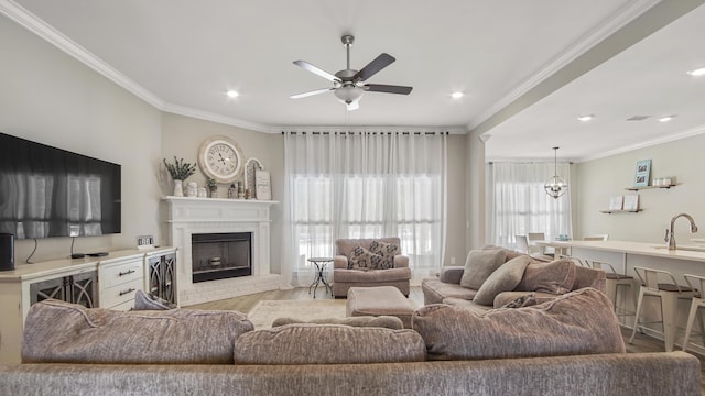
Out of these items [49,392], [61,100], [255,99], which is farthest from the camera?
[255,99]

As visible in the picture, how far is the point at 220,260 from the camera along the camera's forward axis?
536 centimetres

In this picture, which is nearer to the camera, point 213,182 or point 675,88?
point 675,88

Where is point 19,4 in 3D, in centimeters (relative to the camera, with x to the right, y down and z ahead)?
(-244, -142, 245)

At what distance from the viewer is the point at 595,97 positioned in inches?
144

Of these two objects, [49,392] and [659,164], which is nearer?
[49,392]

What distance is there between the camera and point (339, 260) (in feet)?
16.4

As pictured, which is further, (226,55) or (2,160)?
(226,55)

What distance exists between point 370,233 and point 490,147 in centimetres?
298

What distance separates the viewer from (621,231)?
6941 mm

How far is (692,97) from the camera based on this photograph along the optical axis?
3732 millimetres

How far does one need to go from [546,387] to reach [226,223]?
4.94 meters

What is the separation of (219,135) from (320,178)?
1757 millimetres

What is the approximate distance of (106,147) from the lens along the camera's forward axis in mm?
3584

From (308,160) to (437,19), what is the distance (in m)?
3.56

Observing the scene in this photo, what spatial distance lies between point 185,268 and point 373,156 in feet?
11.4

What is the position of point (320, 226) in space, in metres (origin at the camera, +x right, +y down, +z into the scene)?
(-0.57, 0.49, 5.84)

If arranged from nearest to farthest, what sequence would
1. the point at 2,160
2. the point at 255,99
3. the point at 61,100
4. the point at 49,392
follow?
the point at 49,392
the point at 2,160
the point at 61,100
the point at 255,99

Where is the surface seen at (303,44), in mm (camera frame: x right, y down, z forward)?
(-447, -1400, 3047)

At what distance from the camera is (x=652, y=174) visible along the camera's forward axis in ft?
20.4

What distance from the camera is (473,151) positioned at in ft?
18.9

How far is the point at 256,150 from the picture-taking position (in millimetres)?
5703

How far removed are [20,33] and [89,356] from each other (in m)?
2.95
